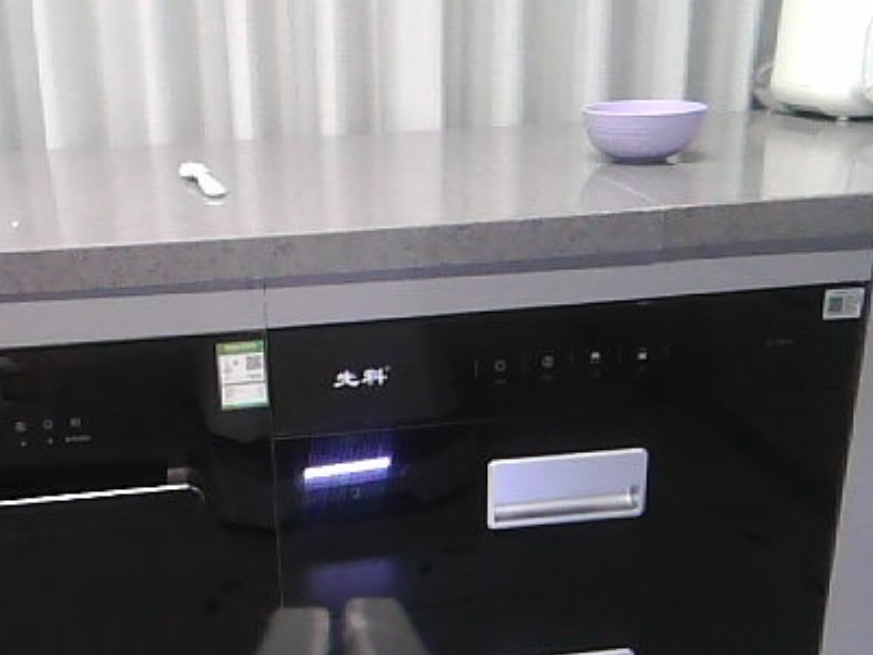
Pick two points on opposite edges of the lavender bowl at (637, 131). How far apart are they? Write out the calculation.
True size ≈ 11.4 cm
Edge pixels: (586, 131), (695, 131)
Size in pixels = 695 − 586 = 109 px
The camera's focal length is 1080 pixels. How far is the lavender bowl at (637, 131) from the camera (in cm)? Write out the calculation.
Depth = focal length × true size ÷ size in pixels = 1080 × 11.4 ÷ 109 = 113.0 cm
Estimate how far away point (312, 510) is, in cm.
105.7
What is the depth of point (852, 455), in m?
1.111
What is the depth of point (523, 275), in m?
0.994
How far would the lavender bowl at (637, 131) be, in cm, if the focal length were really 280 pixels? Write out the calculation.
Depth = focal length × true size ÷ size in pixels = 280 × 11.4 ÷ 109 = 29.3 cm
